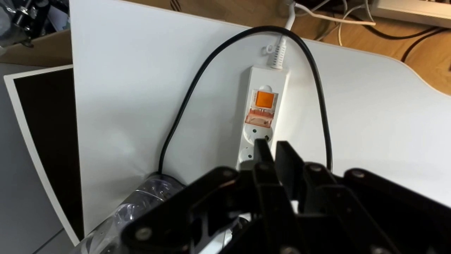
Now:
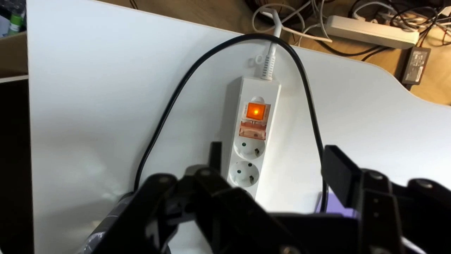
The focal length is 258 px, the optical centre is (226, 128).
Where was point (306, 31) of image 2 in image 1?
[348, 14]
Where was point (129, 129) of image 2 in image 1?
[154, 114]
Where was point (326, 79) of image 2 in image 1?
[339, 69]
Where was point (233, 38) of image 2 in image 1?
[244, 32]
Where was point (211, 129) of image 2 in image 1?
[224, 116]
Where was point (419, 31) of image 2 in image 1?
out of view
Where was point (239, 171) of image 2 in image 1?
[249, 156]
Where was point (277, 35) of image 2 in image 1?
[289, 27]
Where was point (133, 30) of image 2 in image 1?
[155, 24]
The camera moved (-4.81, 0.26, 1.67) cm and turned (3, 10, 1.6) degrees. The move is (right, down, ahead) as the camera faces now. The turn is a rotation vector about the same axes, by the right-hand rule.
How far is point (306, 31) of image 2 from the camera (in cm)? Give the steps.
Match in image 1: (348, 14)
Lens distortion: small
With the camera's turn undone = (348, 14) rotated by (-3, -10, -1.6) degrees = (292, 34)
Shift in x = 292 − 306 = -14 px
Pixels from centre = 292 − 226 = 66 px
Depth = (focal length × move right − pixels from centre × move ahead) / shift = (258 × (-4.81) − 66 × 1.67) / (-14) = (-1240.98 − 110.22) / (-14) = -1351.2 / (-14) = 96.5 cm
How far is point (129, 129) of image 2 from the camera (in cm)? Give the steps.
Match in image 1: (154, 114)
Lens distortion: small
With the camera's turn undone = (154, 114) rotated by (-3, -10, -1.6) degrees = (102, 130)
Shift in x = 102 − 129 = -27 px
Pixels from centre = 102 − 226 = -124 px
Depth = (focal length × move right − pixels from centre × move ahead) / shift = (258 × (-4.81) − (-124) × 1.67) / (-27) = (-1240.98 − (-207.08)) / (-27) = -1033.9 / (-27) = 38.3 cm
